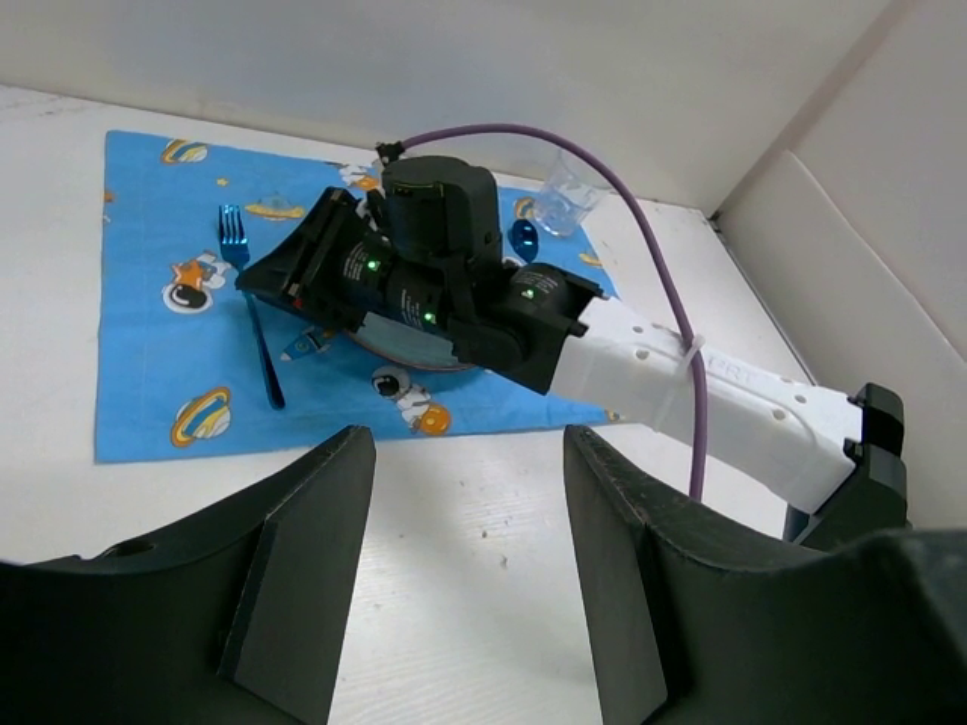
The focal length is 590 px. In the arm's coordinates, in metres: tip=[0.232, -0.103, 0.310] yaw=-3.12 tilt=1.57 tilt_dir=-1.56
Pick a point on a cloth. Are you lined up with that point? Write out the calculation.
Cloth: at (179, 376)
Going straight down, the gripper lands at: (291, 677)
Offset right in the picture ~ -0.125 m
Offset up in the picture ~ 0.201 m
Picture right, in the arm's axes = (cos(yaw), sin(yaw)) = (cos(-3.12), sin(-3.12)) = (-1.000, -0.022)
Picture up, in the arm's axes = (-sin(yaw), cos(yaw)) = (0.022, -1.000)
Move = offset right * picture right + offset up * picture up = -0.125 * (-1.000, -0.022) + 0.201 * (0.022, -1.000) = (0.129, -0.198) m
Target = tip + move = (0.232, -0.103) + (0.129, -0.198) = (0.361, -0.301) m
Length of the move = sqrt(0.129**2 + (-0.198)**2) = 0.236 m
Lined up (within 0.02 m)? 0.236 >= 0.02, so no
